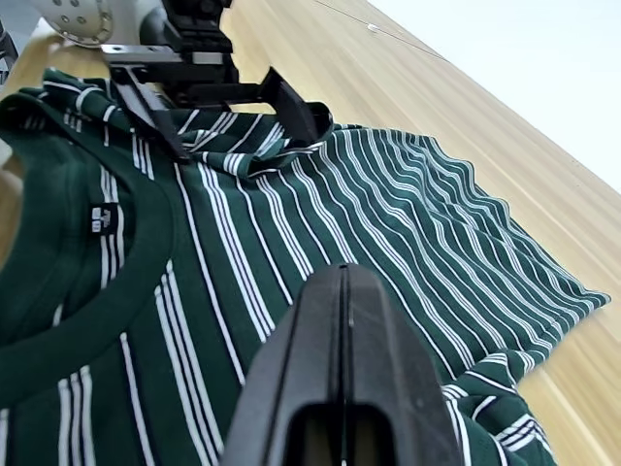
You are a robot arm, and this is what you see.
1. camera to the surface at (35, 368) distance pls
11.5 centimeters.
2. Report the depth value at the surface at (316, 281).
8.0 centimeters.
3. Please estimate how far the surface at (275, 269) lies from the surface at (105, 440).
11.2 centimeters.
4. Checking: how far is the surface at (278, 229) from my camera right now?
21.2 centimeters.
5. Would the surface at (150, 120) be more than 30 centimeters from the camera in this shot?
No.
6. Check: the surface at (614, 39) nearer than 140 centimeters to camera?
Yes.
